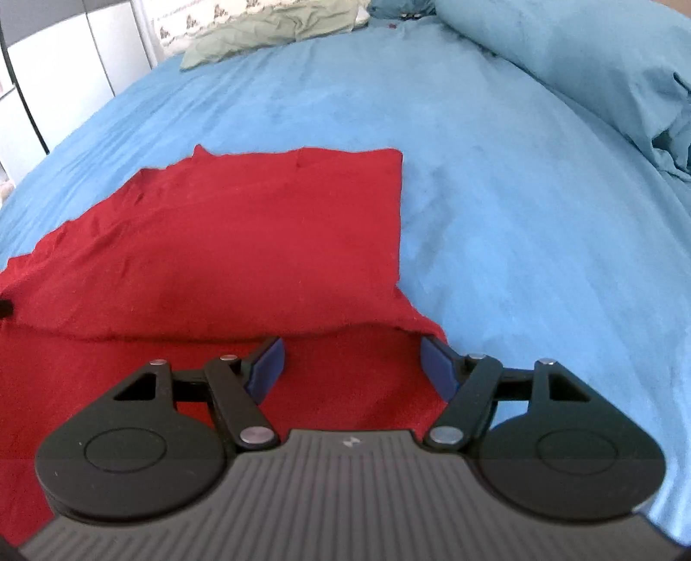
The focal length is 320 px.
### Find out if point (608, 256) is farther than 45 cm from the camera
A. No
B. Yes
A

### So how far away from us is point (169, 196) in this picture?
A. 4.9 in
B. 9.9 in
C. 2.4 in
B

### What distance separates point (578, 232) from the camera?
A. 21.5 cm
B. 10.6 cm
A

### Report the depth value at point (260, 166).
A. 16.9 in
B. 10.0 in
B

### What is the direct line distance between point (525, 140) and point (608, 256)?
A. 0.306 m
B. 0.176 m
B

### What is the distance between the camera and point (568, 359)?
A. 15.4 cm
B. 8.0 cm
A

